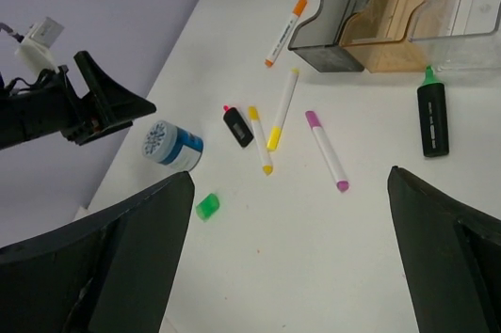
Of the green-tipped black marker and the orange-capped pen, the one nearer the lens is the green-tipped black marker.
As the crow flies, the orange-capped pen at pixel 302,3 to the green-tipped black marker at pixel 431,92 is 30 centimeters.
